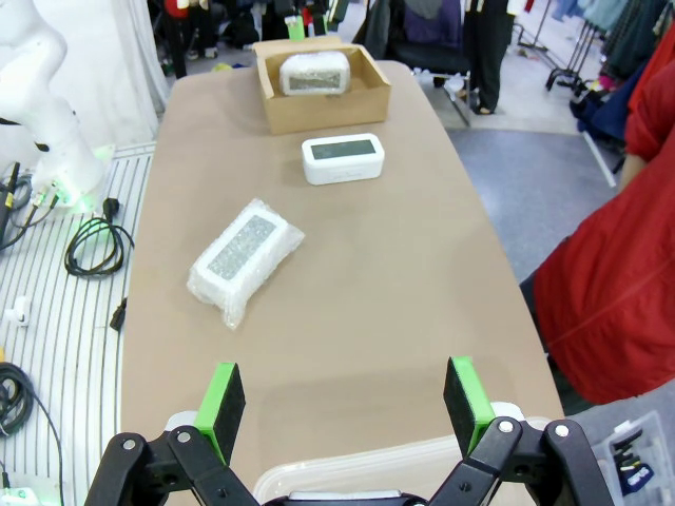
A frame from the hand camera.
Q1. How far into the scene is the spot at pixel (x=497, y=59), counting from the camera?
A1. About 2.055 m.

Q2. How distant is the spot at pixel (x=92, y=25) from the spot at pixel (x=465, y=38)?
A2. About 2.104 m.

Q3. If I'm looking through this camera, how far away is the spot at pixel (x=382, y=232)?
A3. About 0.601 m.

